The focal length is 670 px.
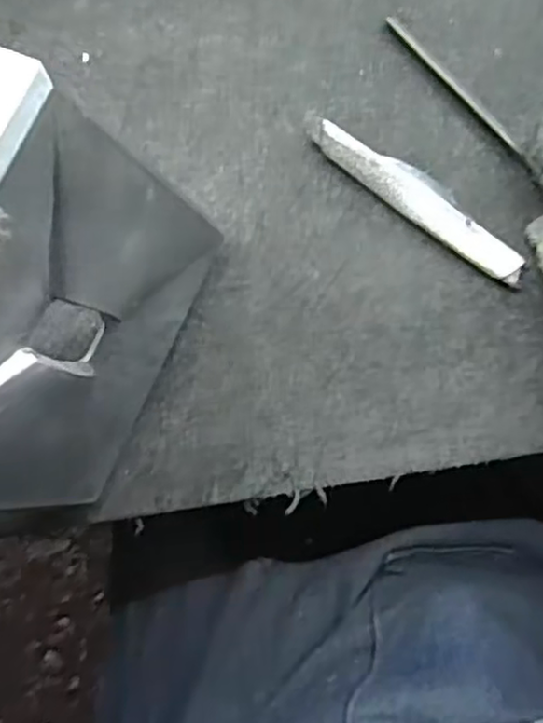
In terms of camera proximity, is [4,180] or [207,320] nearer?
[4,180]

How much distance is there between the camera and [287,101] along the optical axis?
1.018 ft

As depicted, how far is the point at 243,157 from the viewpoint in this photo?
31.1 cm

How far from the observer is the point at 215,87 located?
311 millimetres

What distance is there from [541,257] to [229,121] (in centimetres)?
15.9

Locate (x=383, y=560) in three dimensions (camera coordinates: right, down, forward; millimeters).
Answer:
(61, 105, 373)

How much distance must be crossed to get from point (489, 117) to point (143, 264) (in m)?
0.182

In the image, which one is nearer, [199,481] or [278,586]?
[199,481]

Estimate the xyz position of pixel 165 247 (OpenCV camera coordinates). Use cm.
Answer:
(-4.0, -4.4, 25.6)

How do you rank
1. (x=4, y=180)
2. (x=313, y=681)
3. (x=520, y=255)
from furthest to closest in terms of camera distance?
(x=313, y=681), (x=520, y=255), (x=4, y=180)

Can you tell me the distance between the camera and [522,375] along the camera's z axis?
30.8 centimetres

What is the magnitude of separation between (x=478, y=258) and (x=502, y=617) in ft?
0.595

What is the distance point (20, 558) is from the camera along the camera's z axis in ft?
3.522

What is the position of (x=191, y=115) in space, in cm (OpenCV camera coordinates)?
(-3.8, -11.7, 31.1)

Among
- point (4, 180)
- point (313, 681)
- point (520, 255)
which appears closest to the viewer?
point (4, 180)

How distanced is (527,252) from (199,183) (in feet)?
0.520

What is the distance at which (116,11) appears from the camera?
312mm

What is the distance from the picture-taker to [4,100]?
0.586ft

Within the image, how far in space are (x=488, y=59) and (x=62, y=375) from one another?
24.7 centimetres

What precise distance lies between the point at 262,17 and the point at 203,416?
0.194m

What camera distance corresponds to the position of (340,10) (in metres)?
0.310

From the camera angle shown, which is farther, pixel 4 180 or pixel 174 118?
pixel 174 118

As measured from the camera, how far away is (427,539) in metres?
0.375
